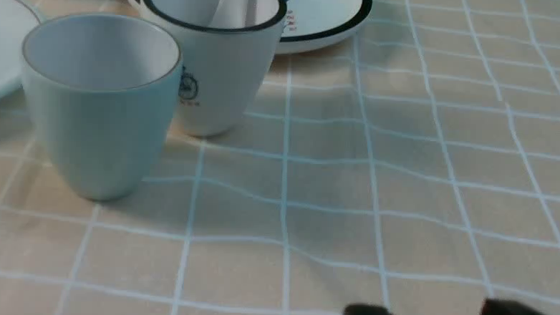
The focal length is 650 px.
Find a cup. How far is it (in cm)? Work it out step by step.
Pixel: (99, 57)
Edge pixels: (98, 200), (103, 14)
Size in the image = sqrt((103 - 98)**2 + (200 - 14)**2) = 186 px
Physical size ~ 9.3 cm
Depth = focal length * physical size / size in the image = 650 * 9.3 / 186 = 32.5 cm
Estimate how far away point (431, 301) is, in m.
0.299
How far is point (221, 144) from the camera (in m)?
0.375
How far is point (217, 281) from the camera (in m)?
0.296
